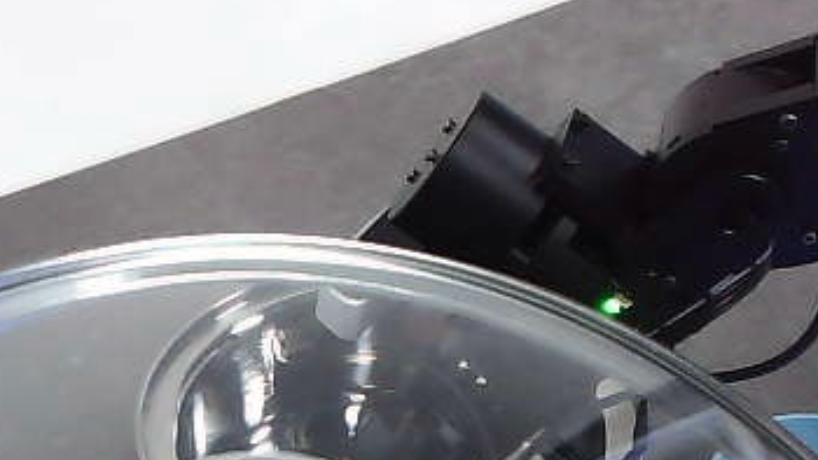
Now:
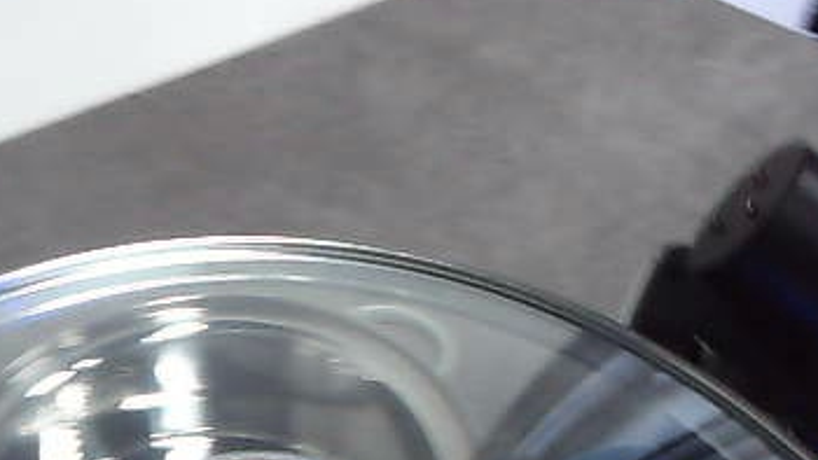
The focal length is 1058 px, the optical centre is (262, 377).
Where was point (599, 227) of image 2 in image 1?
hidden
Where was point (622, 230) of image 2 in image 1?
hidden
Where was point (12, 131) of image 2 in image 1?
[208, 121]
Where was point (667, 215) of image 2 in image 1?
out of view
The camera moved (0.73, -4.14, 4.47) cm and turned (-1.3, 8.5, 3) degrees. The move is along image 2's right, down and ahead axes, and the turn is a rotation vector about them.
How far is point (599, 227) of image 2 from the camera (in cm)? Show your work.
Same point in image 1: hidden, so can't triangulate
Depth ≈ 80.4 cm
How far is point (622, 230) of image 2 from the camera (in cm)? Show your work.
Same point in image 1: hidden, so can't triangulate
Depth ≈ 80.0 cm
